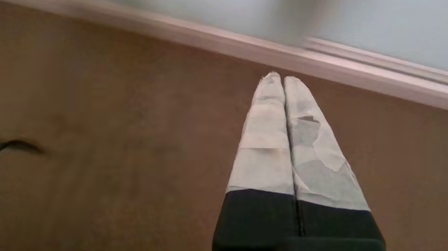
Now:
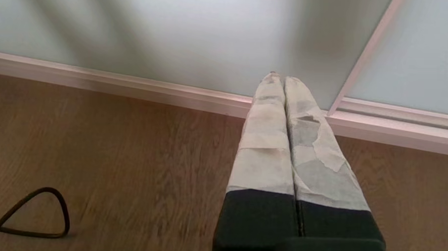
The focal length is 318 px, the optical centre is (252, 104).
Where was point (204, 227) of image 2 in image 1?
[178, 147]
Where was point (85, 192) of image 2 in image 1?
[65, 111]
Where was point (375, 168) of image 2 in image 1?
[333, 107]
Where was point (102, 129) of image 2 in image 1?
[81, 55]
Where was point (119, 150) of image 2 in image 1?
[98, 75]
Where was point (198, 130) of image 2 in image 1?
[175, 62]
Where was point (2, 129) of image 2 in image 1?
out of view
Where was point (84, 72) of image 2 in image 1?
out of view
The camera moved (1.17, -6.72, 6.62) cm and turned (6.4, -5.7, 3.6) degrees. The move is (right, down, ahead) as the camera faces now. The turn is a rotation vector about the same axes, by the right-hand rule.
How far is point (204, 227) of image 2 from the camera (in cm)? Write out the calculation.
Match in image 1: (178, 147)
Lens distortion: small
Without the rotation = (178, 147) rotated by (-6.4, 5.7, -3.6) degrees = (213, 186)
Disparity in y = 186 − 227 = -41 px
Pixels from centre = 186 − 104 = 82 px
Depth = (focal length × move down − pixels from centre × move ahead) ÷ disparity = (318 × (-6.72) − 82 × 6.62) ÷ (-41) = (-2136.96 − 542.84) ÷ (-41) = -2679.8 ÷ (-41) = 65.4 cm
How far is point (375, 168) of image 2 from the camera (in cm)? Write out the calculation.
Match in image 1: (333, 107)
Lens distortion: small
Without the rotation = (333, 107) rotated by (-6.4, 5.7, -3.6) degrees = (370, 137)
Disparity in y = 137 − 168 = -31 px
Pixels from centre = 137 − 104 = 33 px
Depth = (focal length × move down − pixels from centre × move ahead) ÷ disparity = (318 × (-6.72) − 33 × 6.62) ÷ (-31) = (-2136.96 − 218.46) ÷ (-31) = -2355.42 ÷ (-31) = 76.0 cm
